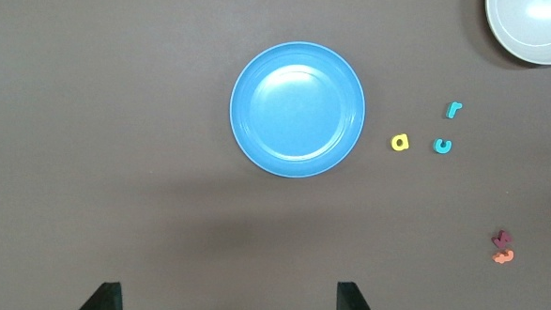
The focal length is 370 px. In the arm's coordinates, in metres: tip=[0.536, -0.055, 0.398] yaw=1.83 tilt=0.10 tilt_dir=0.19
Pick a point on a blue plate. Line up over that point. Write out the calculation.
Blue plate: at (298, 103)
Spot straight below the gripper: (248, 147)
Offset right in the picture: about 0.076 m
Offset up in the picture: about 0.061 m
Picture right, in the arm's axes = (cos(yaw), sin(yaw)) = (cos(1.83), sin(1.83)) = (-0.256, 0.967)
Picture up, in the arm's axes = (-sin(yaw), cos(yaw)) = (-0.967, -0.256)
Move = offset right * picture right + offset up * picture up = 0.076 * (-0.256, 0.967) + 0.061 * (-0.967, -0.256) = (-0.078, 0.058) m
Goal = tip + move = (0.536, -0.055) + (-0.078, 0.058) = (0.458, 0.003) m
Length of the move = sqrt((-0.078)^2 + 0.058^2) = 0.097 m
Already lined up (within 0.02 m)? 0.097 >= 0.02, so no
